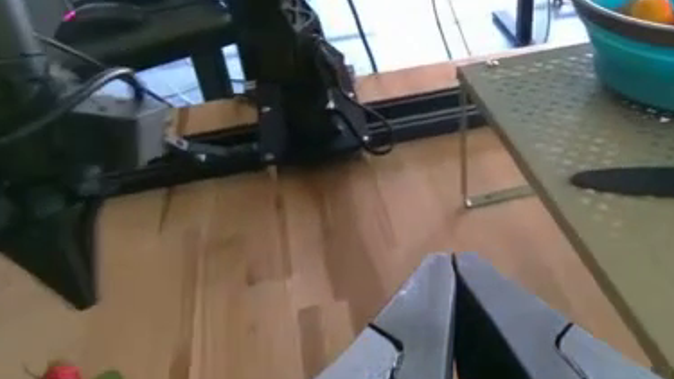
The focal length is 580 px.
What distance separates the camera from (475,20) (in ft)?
9.787

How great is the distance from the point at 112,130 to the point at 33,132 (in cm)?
3.8

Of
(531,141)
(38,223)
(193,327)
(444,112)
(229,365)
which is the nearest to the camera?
(38,223)

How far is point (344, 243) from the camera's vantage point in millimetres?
563

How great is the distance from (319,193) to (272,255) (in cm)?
9.8

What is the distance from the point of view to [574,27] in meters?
2.726

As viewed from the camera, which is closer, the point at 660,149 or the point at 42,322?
the point at 660,149

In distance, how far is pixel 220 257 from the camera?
1.879 ft

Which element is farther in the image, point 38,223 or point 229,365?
point 229,365

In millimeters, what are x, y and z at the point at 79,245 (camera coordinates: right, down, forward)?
(-154, 33, 371)

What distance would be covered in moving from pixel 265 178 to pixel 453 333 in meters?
0.597

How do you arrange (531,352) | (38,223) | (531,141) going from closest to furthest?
1. (531,352)
2. (38,223)
3. (531,141)

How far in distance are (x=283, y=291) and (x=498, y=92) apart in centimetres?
25.3

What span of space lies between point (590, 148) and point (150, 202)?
18.54 inches

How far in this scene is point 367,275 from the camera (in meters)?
0.524

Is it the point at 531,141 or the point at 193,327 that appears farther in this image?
the point at 193,327

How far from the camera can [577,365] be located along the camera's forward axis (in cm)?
6.1

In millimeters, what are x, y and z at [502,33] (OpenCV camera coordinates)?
(828, -782, 2808)

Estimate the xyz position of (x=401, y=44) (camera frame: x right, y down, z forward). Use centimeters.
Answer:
(32.6, -72.4, 285.1)

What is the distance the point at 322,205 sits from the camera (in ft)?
2.009

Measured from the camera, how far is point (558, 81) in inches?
17.64

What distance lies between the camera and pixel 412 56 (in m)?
2.726

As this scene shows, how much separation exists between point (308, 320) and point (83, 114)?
0.247 meters
